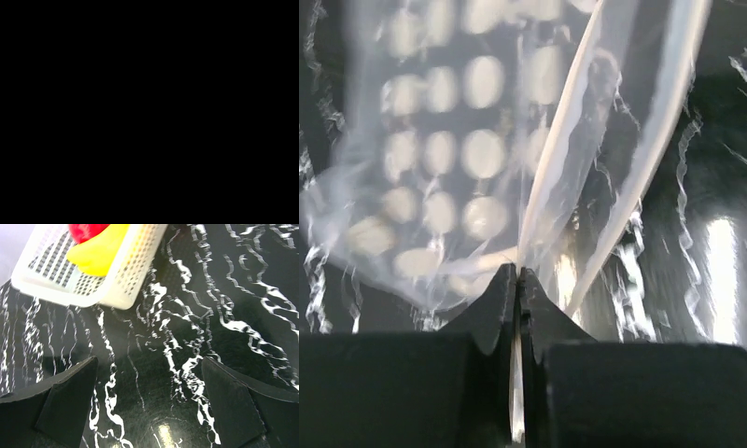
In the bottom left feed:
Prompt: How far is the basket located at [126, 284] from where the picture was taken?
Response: 0.28 m

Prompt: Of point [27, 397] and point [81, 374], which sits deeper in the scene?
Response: point [81, 374]

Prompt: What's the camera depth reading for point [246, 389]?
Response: 0.08 m

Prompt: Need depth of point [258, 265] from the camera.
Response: 0.25 m

